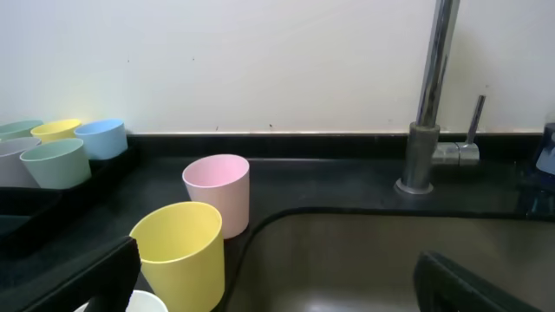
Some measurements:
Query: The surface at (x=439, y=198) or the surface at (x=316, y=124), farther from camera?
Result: The surface at (x=316, y=124)
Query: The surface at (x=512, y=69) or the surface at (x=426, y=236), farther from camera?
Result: The surface at (x=512, y=69)
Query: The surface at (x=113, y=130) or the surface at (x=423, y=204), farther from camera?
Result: The surface at (x=113, y=130)
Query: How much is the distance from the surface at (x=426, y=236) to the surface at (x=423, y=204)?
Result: Roughly 5.0 centimetres
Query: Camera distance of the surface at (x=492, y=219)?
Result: Roughly 33.5 centimetres
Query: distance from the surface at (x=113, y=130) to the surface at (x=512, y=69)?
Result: Roughly 62.3 centimetres
